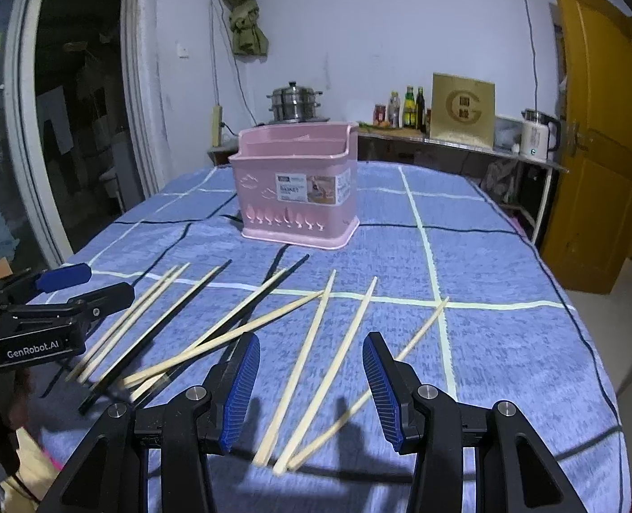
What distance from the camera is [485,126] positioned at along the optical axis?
940 millimetres

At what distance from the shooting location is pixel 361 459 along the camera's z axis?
12.5cm

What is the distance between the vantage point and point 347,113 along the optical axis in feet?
4.964

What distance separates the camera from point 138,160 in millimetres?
1169

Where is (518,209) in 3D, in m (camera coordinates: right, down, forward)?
(1.165, -0.289, 1.264)

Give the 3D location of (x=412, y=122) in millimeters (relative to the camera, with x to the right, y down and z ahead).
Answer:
(551, -770, 1375)

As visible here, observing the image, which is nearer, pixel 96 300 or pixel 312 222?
pixel 96 300

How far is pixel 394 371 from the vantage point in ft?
0.282

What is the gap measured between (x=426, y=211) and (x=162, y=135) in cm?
122.2

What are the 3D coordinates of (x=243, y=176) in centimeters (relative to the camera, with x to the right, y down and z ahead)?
(-8.8, -10.0, 32.3)

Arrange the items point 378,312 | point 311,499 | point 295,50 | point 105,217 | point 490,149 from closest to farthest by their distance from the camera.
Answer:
1. point 311,499
2. point 378,312
3. point 490,149
4. point 295,50
5. point 105,217

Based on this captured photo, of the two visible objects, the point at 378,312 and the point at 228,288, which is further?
the point at 228,288

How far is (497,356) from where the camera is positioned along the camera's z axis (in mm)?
174

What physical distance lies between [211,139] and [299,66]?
72.7 cm

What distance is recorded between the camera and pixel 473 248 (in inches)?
12.01

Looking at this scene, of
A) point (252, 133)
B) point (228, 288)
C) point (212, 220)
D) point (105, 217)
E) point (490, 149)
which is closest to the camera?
point (228, 288)

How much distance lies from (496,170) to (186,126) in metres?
1.624

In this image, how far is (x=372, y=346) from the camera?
0.104 m

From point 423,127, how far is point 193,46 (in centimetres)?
133.1

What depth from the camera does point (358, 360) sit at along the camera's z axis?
0.190 metres

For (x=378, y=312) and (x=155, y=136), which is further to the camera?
(x=155, y=136)

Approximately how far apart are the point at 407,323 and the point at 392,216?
0.218 metres

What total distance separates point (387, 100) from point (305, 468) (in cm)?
170.5
